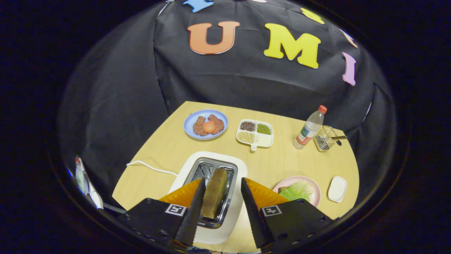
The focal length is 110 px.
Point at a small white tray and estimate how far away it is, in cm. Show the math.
Pixel: (263, 139)
Endpoints: (236, 132), (273, 139)
Apparent size = √((273 − 236)² + (139 − 132)²) = 38 px
Physical size ≈ 16.4 cm
Depth = focal length × physical size / apparent size = 110 × 16.4 / 38 = 47.5 cm
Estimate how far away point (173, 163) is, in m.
0.359
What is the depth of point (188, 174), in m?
0.174
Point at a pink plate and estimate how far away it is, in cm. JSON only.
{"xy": [285, 183], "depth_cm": 29.6}
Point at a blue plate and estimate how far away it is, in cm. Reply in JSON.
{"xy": [204, 113], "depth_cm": 56.4}
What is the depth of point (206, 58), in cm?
54.9
